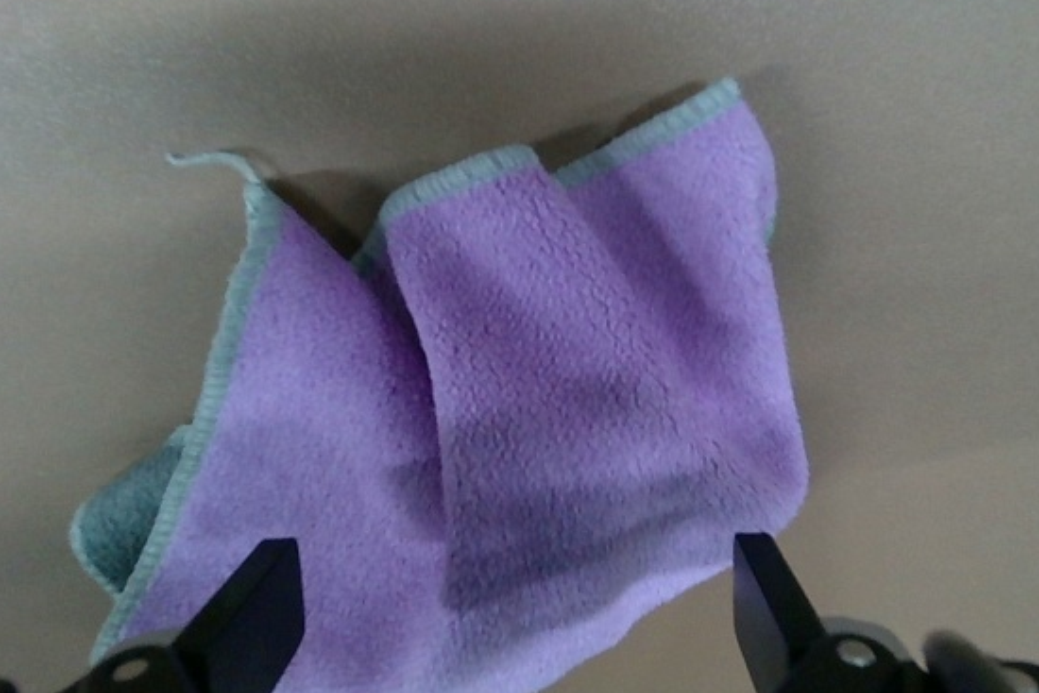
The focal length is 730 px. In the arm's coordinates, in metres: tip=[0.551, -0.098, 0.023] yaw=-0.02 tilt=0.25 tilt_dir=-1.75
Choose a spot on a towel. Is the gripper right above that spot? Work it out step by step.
Towel: pixel (514, 420)
Spot straight below the gripper: (519, 542)
Gap right in the image ≈ -0.001 m
Gap up in the image ≈ 0.029 m
Image right, in the arm's axes = (cos(yaw), sin(yaw)) = (cos(-0.02), sin(-0.02)) = (1.000, -0.020)
Image up, in the arm's axes = (-sin(yaw), cos(yaw)) = (0.020, 1.000)
Move = gap right × image right + gap up × image up = -0.001 × (1.000, -0.020) + 0.029 × (0.020, 1.000) = (0.000, 0.029) m
Goal = tip + move = (0.551, -0.098) + (0.000, 0.029) = (0.551, -0.069) m
Distance to move = √(0.000² + 0.029²) = 0.029 m
Lined up (within 0.02 m)? 0.029 ≥ 0.02, so no
